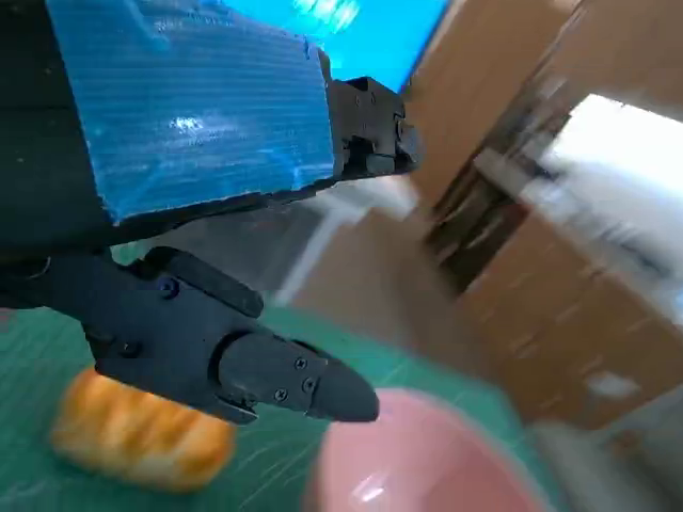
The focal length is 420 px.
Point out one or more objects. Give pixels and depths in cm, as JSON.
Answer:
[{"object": "pink bowl", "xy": [427, 458], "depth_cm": 33.8}]

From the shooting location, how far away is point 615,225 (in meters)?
2.205

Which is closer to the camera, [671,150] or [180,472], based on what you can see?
[180,472]

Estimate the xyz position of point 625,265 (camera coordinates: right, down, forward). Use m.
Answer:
(1.320, 0.030, 1.916)

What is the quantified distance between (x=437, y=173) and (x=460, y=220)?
501mm

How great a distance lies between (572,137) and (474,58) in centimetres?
97.0

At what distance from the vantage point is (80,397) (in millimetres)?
249

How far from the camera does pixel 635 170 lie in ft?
7.311

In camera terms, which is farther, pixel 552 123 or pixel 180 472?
pixel 552 123

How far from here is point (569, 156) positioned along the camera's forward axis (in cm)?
258.5

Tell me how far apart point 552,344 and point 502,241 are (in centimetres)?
74.6

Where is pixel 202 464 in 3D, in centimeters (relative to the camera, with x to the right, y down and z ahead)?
(-8.8, 13.2, 26.6)

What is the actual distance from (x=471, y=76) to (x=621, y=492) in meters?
2.792

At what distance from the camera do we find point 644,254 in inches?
79.71

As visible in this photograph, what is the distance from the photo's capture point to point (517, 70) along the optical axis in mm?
2865

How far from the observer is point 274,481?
12.56 inches

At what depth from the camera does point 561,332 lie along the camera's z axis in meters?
1.842

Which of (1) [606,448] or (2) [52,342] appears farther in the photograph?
(1) [606,448]
